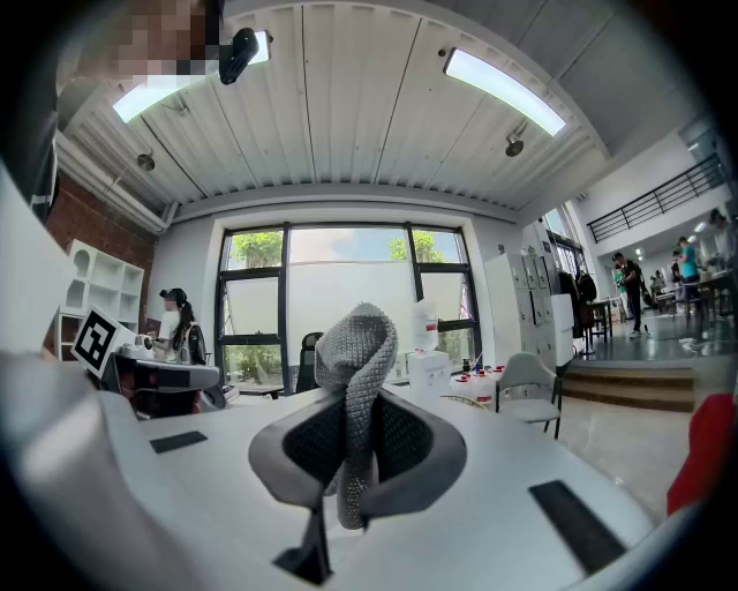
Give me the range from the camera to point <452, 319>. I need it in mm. 2254 millimetres
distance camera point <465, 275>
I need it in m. 2.34 metres
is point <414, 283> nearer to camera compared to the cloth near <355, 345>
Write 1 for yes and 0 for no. 0
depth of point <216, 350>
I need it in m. 1.71 metres
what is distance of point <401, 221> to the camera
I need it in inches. 89 inches
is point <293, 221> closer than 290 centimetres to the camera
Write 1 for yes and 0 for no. 1
